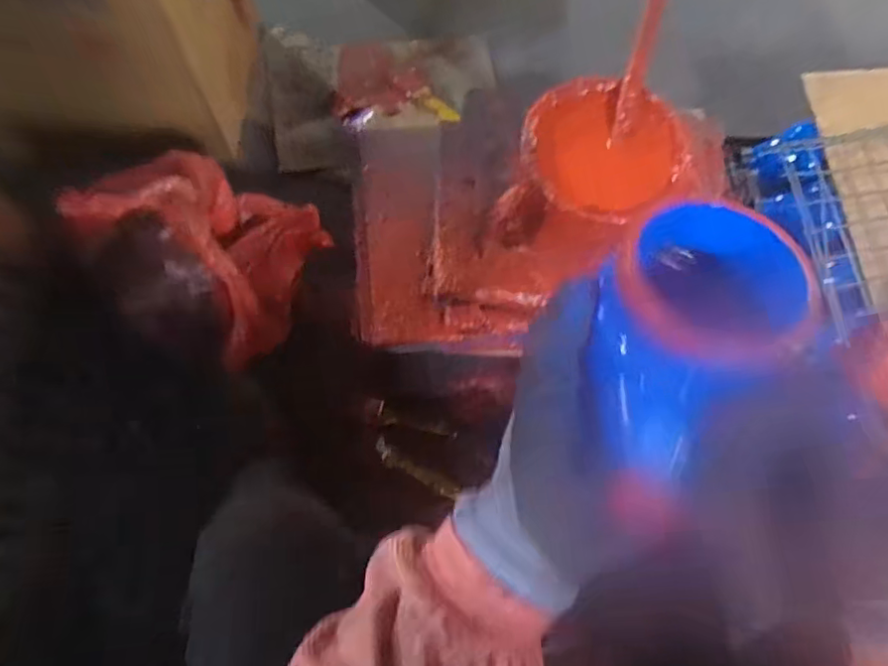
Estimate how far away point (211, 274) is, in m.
0.550
